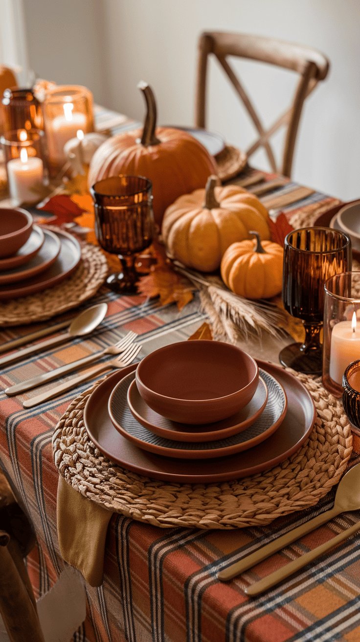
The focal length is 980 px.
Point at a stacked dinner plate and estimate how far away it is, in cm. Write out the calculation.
Position in the image: (199, 441)
Endpoints: (88, 429), (313, 424)
Apparent size = sqrt((313 - 88)^2 + (429 - 424)^2) = 225 px
True size ≈ 25.0 cm
Distance = focal length * true size / apparent size = 980 * 25.0 / 225 = 108.9 cm
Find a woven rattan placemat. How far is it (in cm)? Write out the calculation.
Position in the image: (219, 495)
Endpoints: (68, 480), (345, 467)
Apparent size = sqrt((345 - 68)^2 + (480 - 467)^2) = 277 px
True size ≈ 29.5 cm
Distance = focal length * true size / apparent size = 980 * 29.5 / 277 = 104.4 cm
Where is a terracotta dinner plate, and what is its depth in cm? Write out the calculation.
Position in the image: (201, 467)
Endpoints: (94, 442), (309, 432)
Apparent size = sqrt((309 - 94)^2 + (442 - 432)^2) = 215 px
True size ≈ 23.9 cm
Distance = focal length * true size / apparent size = 980 * 23.9 / 215 = 108.9 cm
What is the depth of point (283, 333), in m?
1.340
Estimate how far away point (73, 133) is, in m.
1.968
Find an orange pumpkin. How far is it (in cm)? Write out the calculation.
Position in the image: (154, 158)
Endpoints: (100, 147), (215, 172)
Apparent size = sqrt((215 - 100)^2 + (172 - 147)^2) = 118 px
True size ≈ 20.3 cm
Distance = focal length * true size / apparent size = 980 * 20.3 / 118 = 168.6 cm
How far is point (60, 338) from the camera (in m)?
1.358
